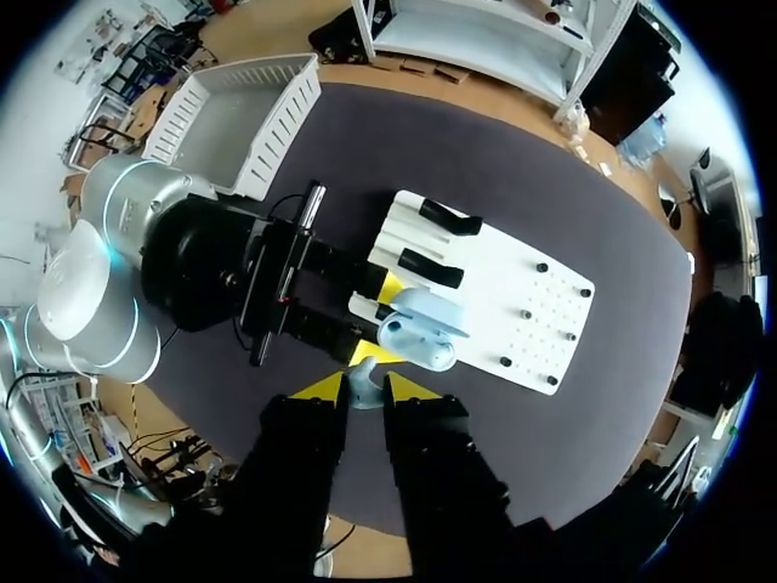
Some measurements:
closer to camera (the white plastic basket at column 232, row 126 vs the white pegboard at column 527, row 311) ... the white pegboard
